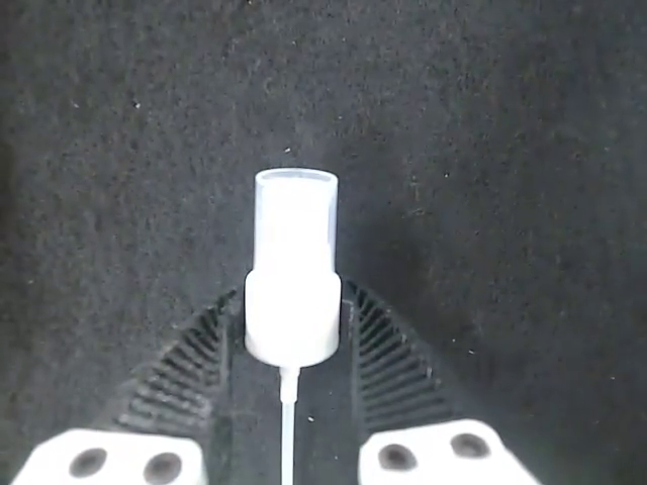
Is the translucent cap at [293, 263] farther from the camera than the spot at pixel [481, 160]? Nope.
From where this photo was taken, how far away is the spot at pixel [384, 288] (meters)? 0.138 m.
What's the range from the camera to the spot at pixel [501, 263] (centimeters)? 13.8 cm.
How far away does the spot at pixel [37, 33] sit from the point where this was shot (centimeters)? 13.6 cm.
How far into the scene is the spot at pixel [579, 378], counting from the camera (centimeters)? 13.9 cm.
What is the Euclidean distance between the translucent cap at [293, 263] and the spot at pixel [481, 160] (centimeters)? 6.7 cm.
